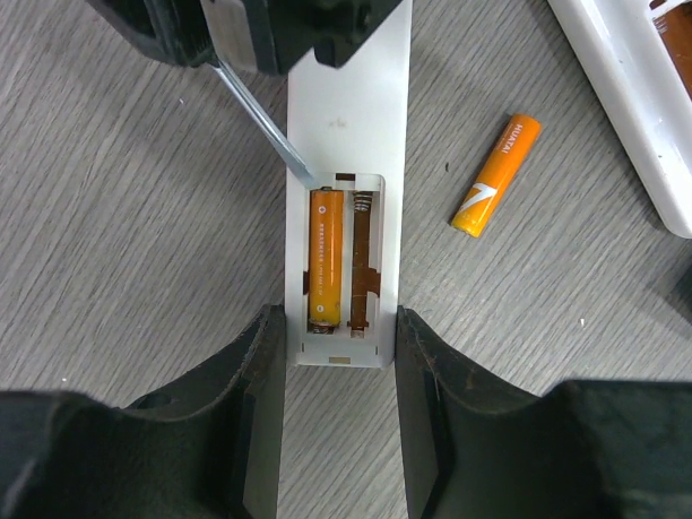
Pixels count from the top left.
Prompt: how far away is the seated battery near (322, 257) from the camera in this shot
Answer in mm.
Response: 138

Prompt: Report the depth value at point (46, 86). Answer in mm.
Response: 144

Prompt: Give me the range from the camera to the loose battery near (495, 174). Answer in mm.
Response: 145

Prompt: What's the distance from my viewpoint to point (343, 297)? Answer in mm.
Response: 143

